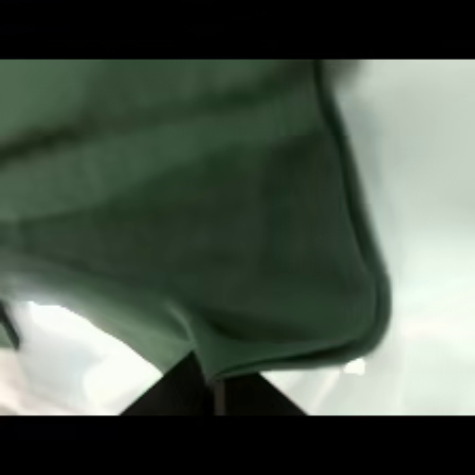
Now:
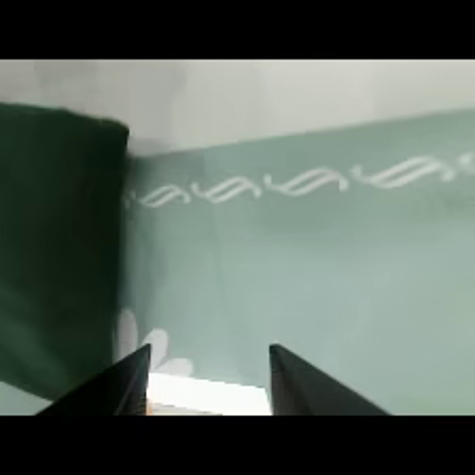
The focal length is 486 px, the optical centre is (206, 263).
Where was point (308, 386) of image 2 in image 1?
on the gripper
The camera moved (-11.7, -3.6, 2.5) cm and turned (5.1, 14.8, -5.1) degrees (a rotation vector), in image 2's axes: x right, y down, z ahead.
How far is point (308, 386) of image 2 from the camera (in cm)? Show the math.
Same point in image 1: it moves with the camera, so can't triangulate
Depth ≈ 15.0 cm
